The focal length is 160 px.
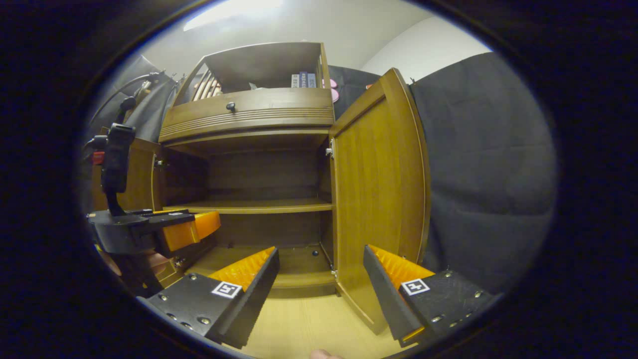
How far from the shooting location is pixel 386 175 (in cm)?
19.6

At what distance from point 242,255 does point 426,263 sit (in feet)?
3.77

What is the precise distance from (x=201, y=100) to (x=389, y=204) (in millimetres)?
561

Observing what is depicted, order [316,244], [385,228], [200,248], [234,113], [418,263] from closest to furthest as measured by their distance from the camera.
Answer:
[418,263], [385,228], [234,113], [200,248], [316,244]

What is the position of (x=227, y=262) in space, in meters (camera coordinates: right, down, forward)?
(-0.382, 0.368, 0.503)

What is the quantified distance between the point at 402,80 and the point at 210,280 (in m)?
0.28

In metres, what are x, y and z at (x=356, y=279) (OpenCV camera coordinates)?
(0.081, 0.239, 0.286)

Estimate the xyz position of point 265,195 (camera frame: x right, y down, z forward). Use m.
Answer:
(-0.250, 0.061, 0.699)

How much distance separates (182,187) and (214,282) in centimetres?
57.0

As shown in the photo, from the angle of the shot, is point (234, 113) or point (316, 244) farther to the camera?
point (316, 244)

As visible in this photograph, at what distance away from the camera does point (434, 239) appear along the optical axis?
794mm

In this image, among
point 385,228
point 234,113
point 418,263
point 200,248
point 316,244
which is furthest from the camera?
point 316,244

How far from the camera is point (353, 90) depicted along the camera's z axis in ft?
2.94

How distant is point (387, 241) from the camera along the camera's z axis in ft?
0.64

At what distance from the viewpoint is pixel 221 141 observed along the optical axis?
1.262ft

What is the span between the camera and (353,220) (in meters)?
0.31

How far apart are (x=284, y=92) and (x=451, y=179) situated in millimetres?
997

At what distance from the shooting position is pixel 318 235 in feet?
2.58

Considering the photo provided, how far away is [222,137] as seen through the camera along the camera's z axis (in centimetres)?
35.4

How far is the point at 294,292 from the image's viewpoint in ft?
1.35

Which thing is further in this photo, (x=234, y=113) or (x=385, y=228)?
(x=234, y=113)

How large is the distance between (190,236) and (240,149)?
0.45m

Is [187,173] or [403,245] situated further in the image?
[187,173]
